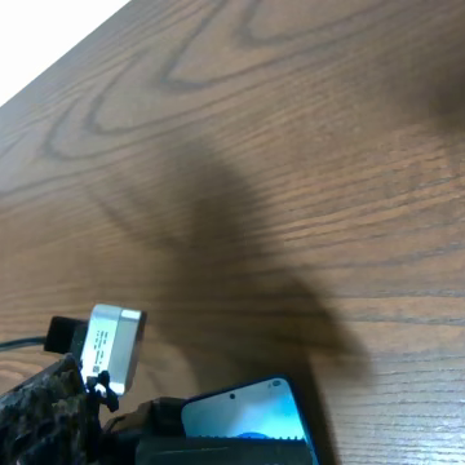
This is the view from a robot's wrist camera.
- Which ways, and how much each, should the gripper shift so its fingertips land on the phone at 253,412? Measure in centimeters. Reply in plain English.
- In gripper coordinates, the offset from the fingertips to the phone at 253,412 is 1.6 cm to the left, 13.3 cm down and 11.1 cm forward.
